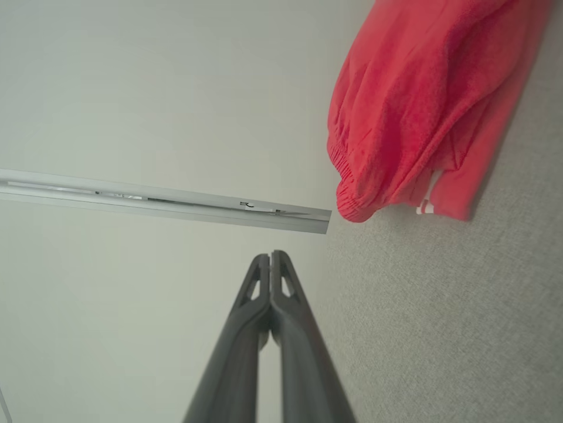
In this image, the depth of the garment seen at (420, 100) is roughly 21.2 cm.
The camera depth at the surface at (405, 396) is 21.3 cm.
Measured point to point, the garment seen at (420, 100) and the surface at (114, 241) are 76.8 cm apart.
Measured from the camera, the surface at (114, 241) sits behind the surface at (383, 173) by 50.1 cm.
Between the surface at (75, 134) and the surface at (173, 345), the lens is nearest to the surface at (75, 134).
